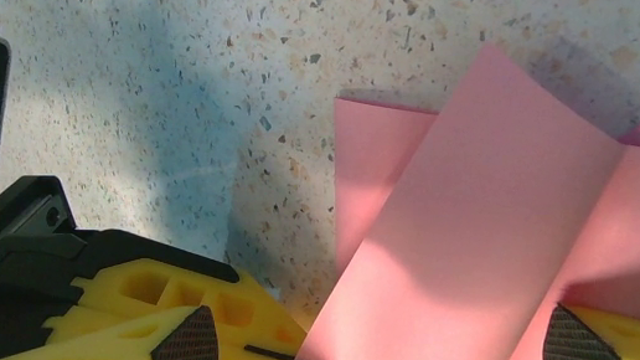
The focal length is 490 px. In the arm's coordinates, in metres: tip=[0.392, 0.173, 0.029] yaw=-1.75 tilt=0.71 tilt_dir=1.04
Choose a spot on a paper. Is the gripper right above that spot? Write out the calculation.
Paper: at (499, 220)
Going straight down, the gripper lands at: (417, 304)
Gap right in the image ≈ 0.015 m
Gap up in the image ≈ 0.021 m
Image right, in the arm's axes = (cos(yaw), sin(yaw)) = (cos(-1.75), sin(-1.75)) = (-0.178, -0.984)
Image up, in the arm's axes = (-sin(yaw), cos(yaw)) = (0.984, -0.178)
Move = gap right × image right + gap up × image up = 0.015 × (-0.178, -0.984) + 0.021 × (0.984, -0.178) = (0.018, -0.018) m
Goal = tip + move = (0.392, 0.173) + (0.018, -0.018) = (0.410, 0.155) m
Length of the move = √(0.018² + (-0.018)²) = 0.025 m
Lined up (within 0.02 m)? 0.025 ≥ 0.02, so no
